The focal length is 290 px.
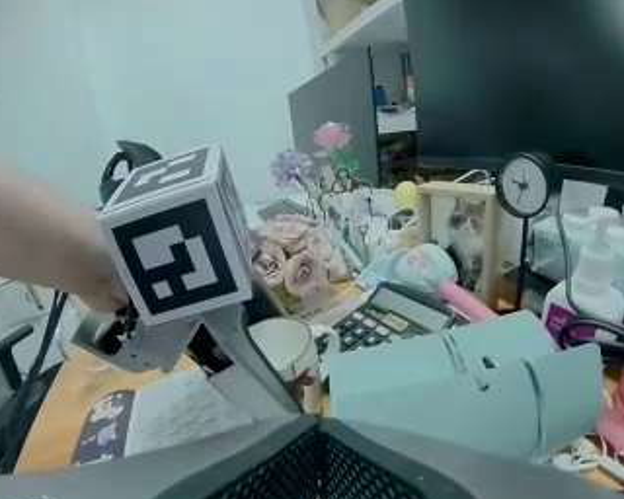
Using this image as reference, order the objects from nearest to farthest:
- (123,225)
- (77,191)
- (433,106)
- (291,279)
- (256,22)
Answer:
(123,225), (291,279), (433,106), (77,191), (256,22)

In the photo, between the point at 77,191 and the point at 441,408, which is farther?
the point at 77,191

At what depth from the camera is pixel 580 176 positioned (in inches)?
9.59

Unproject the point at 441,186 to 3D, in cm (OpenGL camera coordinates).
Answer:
(16.8, 8.5, -36.3)

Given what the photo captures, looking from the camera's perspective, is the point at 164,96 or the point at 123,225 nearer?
the point at 123,225

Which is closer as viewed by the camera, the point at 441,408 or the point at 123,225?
the point at 123,225

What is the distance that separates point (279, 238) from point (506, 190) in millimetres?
264

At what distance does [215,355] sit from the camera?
0.18 metres

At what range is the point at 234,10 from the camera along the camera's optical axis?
1.18m

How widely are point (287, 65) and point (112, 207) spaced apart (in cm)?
152.0

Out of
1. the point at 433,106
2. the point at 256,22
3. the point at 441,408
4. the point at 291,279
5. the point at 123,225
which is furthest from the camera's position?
the point at 256,22

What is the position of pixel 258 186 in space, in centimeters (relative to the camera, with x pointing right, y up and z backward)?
(-26.4, 31.4, -143.7)

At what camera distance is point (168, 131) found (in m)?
1.21

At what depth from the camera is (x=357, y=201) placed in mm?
475

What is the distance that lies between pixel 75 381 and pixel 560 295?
24.85 inches

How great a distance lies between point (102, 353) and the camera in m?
0.15

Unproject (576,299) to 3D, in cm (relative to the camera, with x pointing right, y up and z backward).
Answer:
(21.8, -3.7, -19.1)

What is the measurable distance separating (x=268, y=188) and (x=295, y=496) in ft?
4.75

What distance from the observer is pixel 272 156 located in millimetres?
1431

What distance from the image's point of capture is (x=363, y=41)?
115.6 centimetres

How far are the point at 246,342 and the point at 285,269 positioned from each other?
0.18 m

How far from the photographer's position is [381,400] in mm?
165

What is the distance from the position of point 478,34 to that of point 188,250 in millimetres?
419
